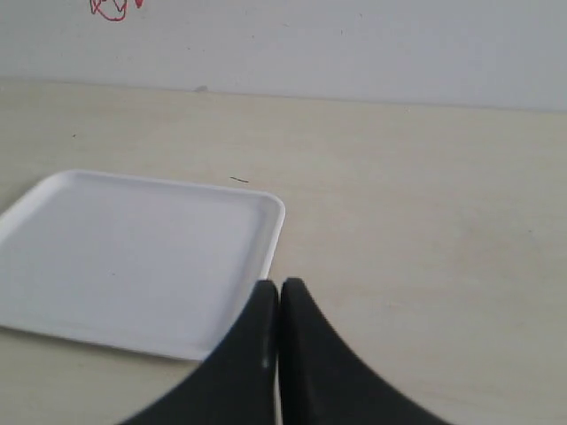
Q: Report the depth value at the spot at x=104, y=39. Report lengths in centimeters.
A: roughly 66.4 cm
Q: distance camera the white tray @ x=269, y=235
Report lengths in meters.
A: roughly 0.405 m
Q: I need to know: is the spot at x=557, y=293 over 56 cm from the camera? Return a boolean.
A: false
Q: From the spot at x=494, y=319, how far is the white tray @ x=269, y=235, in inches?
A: roughly 7.7 in
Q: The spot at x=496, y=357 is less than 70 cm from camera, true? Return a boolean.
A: true
